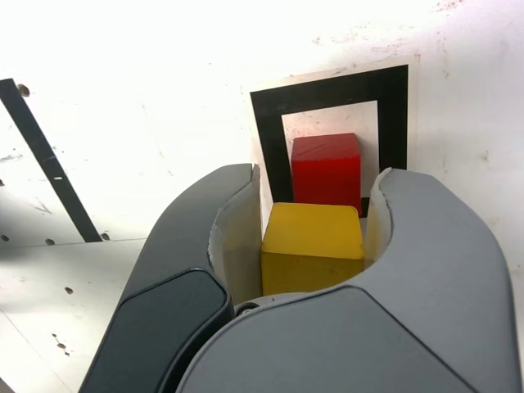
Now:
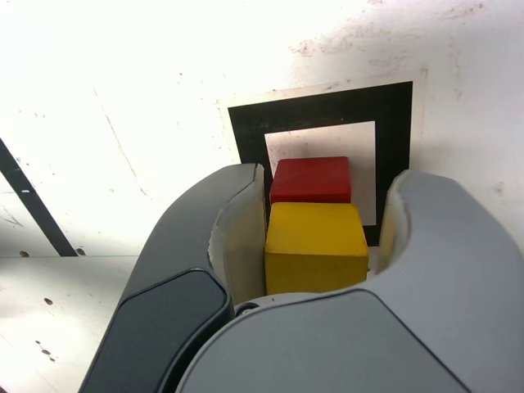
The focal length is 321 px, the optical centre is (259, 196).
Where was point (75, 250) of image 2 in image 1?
[100, 235]
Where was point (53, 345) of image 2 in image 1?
[69, 338]
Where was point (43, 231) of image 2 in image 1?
[71, 217]
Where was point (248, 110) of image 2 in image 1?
[268, 93]
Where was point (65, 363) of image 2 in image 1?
[80, 357]
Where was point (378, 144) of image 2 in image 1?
[380, 122]
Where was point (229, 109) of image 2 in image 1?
[251, 93]
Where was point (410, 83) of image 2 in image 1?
[406, 66]
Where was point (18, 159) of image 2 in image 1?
[54, 147]
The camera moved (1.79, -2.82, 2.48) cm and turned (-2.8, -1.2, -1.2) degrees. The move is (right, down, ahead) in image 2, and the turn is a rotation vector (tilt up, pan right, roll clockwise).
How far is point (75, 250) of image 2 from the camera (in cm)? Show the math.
In image 1: (100, 235)
Lens distortion: small
Without the rotation = (100, 235) rotated by (2.8, 1.2, 1.2) degrees = (108, 216)
Shift in y = 216 − 250 = -34 px
Pixels from centre = 216 − 196 = 20 px
Depth = (focal length × move down − pixels from centre × move ahead) ÷ shift = (321 × (-2.82) − 20 × 2.48) ÷ (-34) = (-905.22 − 49.6) ÷ (-34) = -954.82 ÷ (-34) = 28.1 cm
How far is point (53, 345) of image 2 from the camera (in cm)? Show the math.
In image 1: (69, 338)
Lens distortion: small
Without the rotation = (69, 338) rotated by (2.8, 1.2, 1.2) degrees = (79, 314)
Shift in y = 314 − 345 = -31 px
Pixels from centre = 314 − 196 = 118 px
Depth = (focal length × move down − pixels from centre × move ahead) ÷ shift = (321 × (-2.82) − 118 × 2.48) ÷ (-31) = (-905.22 − 292.64) ÷ (-31) = -1197.86 ÷ (-31) = 38.6 cm
